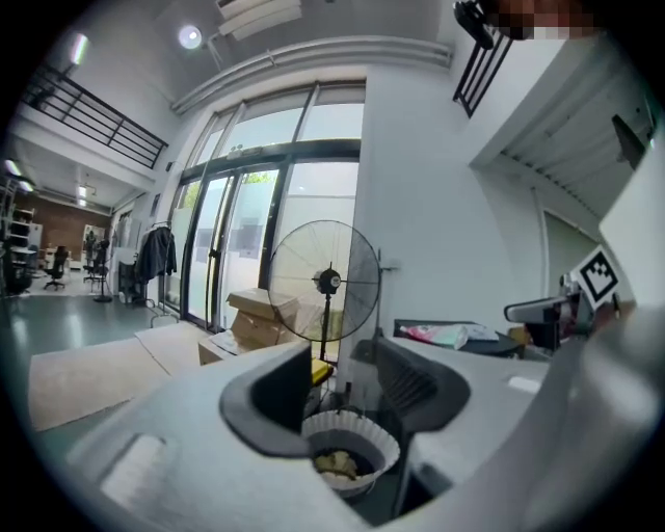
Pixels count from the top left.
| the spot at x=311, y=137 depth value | 179cm. |
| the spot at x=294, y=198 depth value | 179cm. |
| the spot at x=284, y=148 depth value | 175cm. |
